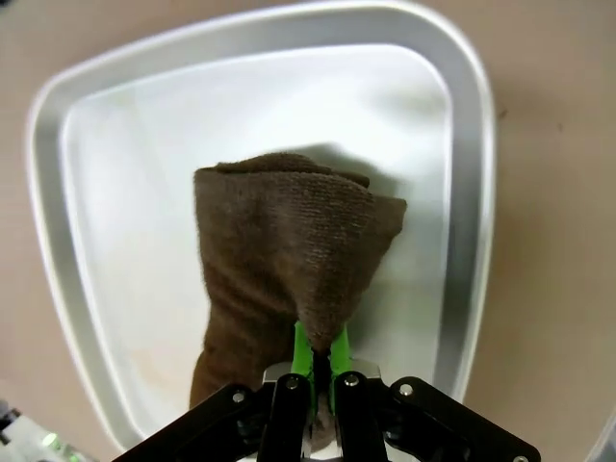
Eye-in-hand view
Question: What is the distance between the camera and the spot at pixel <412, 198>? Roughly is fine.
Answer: I'd say 167 mm.

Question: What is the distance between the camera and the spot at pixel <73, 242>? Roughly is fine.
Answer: I'd say 237 mm.

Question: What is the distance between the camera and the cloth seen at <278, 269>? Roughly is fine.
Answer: I'd say 130 mm.

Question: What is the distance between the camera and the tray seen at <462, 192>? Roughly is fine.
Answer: I'd say 155 mm.

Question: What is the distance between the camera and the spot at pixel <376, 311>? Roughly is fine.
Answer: I'd say 189 mm.

